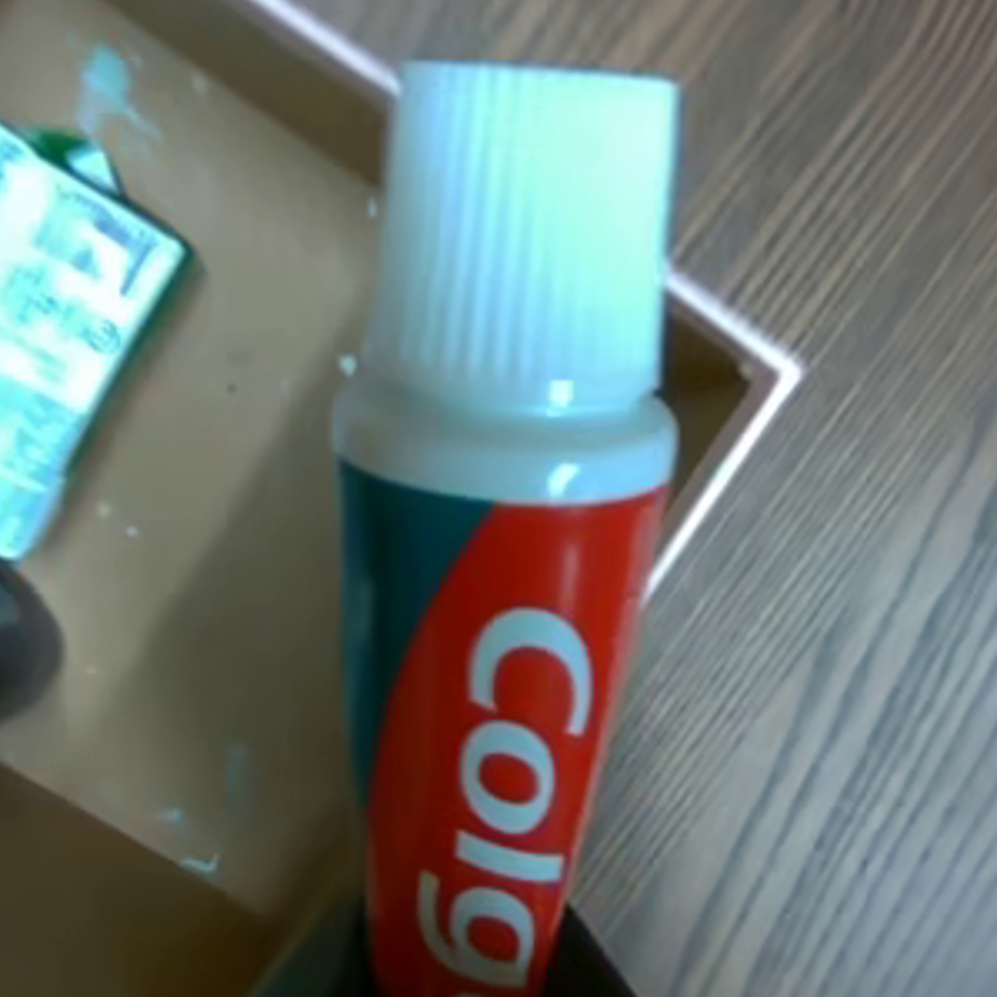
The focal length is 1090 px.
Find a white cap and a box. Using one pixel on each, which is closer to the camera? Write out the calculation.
White cap: pixel (531, 151), depth ≈ 6.1 cm
Box: pixel (88, 888), depth ≈ 26.4 cm
Depths: 6.1 < 26.4
Answer: white cap
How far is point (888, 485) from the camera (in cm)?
29.0
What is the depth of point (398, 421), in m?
0.065
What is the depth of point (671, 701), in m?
0.298
